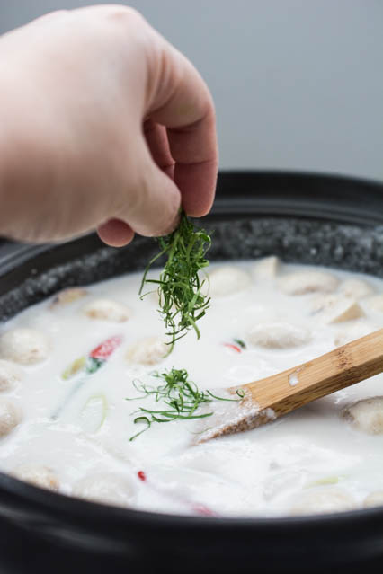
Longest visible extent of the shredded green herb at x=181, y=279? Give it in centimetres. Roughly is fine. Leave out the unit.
6

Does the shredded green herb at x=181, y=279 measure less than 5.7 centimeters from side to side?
yes

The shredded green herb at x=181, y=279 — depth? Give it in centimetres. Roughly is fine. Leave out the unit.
42

